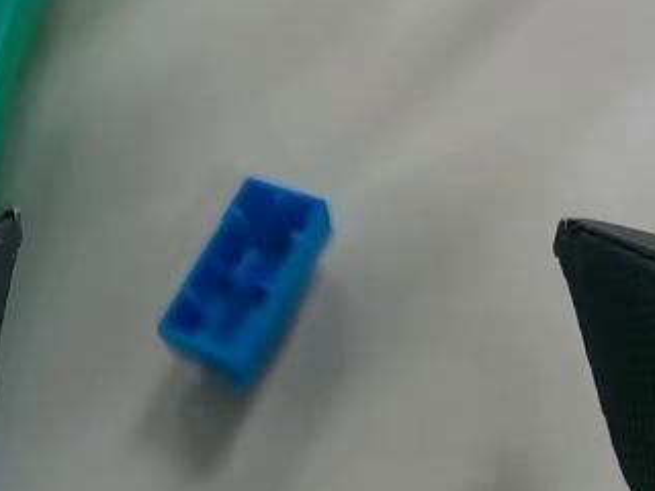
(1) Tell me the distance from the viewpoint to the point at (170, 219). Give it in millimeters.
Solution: ~163 millimeters
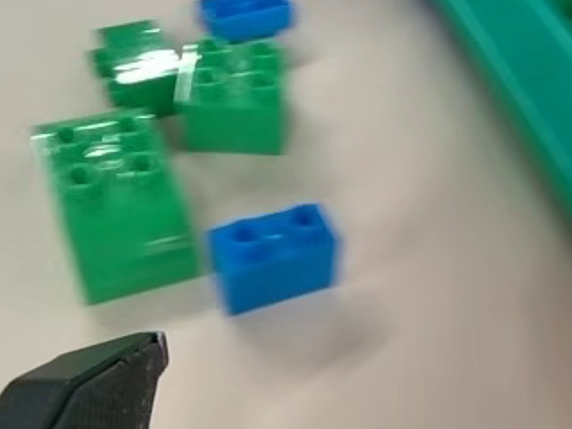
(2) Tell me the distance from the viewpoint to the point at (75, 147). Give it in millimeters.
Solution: ~209 millimeters
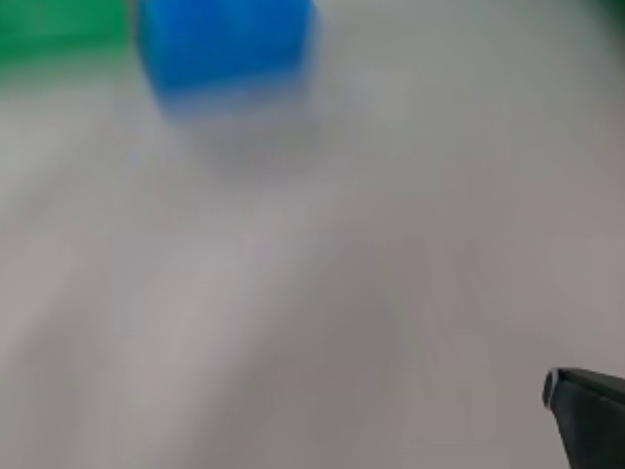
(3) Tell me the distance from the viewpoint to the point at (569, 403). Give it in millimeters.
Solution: ~102 millimeters
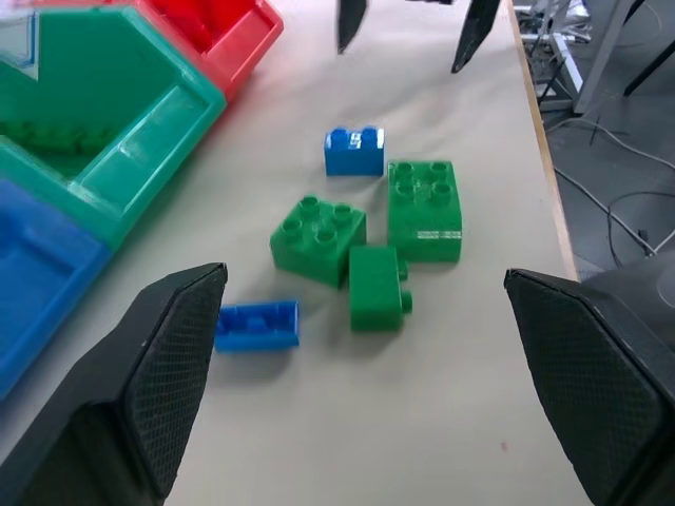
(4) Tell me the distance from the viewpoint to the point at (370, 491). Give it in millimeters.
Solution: ~125 millimeters
